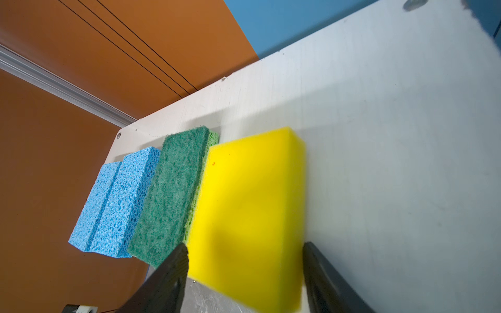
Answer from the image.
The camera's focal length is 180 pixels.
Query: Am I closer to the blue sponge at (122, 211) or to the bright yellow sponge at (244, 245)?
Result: The bright yellow sponge
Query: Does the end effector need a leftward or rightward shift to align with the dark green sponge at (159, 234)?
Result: Left
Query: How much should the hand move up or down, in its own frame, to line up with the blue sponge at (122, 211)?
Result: 2.6 inches down
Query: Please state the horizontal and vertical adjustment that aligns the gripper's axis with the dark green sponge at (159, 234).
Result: 2.8 inches to the left, 1.4 inches down
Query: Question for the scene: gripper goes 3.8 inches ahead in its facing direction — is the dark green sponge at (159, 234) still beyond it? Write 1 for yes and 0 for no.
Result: 0
